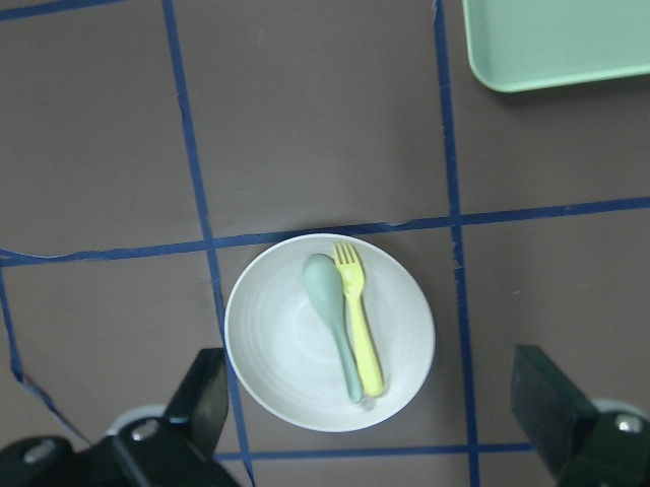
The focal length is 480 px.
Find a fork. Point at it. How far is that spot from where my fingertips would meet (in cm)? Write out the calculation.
Where the fingertips would meet: at (367, 356), depth ≈ 15.9 cm
Fork: at (346, 258), depth ≈ 45.3 cm
Forward = object depth − fingertip depth = 45.3 − 15.9 = 29.4 cm
Right of the fingertips ≈ 0.1 cm
Down from the fingertips ≈ -2.3 cm
Distance = √(forward² + right² + down²) = √(29.4² + 0.1² + (-2.3)²) = 29.5 cm
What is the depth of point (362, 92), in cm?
42.9
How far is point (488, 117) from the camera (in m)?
0.42
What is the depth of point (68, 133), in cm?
46.3
